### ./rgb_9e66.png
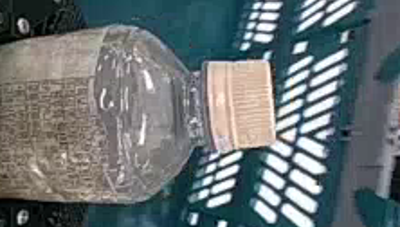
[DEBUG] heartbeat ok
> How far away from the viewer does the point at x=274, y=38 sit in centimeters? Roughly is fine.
Its depth is about 39 cm.
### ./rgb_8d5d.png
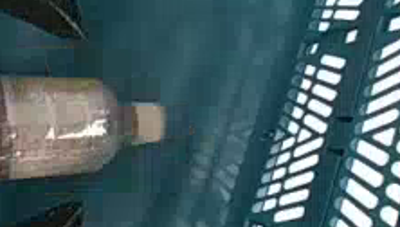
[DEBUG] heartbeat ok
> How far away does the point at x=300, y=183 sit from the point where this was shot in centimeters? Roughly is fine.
That's 29 cm.
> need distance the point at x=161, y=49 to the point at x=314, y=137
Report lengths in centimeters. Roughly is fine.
About 15 cm, straight-line.
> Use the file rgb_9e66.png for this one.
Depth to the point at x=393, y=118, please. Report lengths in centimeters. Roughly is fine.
Estimated at 25 cm.
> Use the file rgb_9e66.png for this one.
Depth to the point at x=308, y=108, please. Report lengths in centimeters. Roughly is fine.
Somewhere near 31 cm.
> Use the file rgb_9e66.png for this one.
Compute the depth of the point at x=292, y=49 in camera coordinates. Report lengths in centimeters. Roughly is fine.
Roughly 36 cm from the viewpoint.
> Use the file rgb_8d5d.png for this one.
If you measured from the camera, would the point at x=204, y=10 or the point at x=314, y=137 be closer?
The point at x=314, y=137 is closest.
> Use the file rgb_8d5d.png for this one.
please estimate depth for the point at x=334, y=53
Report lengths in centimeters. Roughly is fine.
32 cm.
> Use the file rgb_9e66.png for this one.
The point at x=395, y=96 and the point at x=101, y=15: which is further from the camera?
The point at x=101, y=15 is further.
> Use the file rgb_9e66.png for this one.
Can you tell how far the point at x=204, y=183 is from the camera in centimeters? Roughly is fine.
Somewhere near 40 cm.
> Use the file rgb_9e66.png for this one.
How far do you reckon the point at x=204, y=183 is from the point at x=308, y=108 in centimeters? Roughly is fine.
Somewhere around 15 cm.
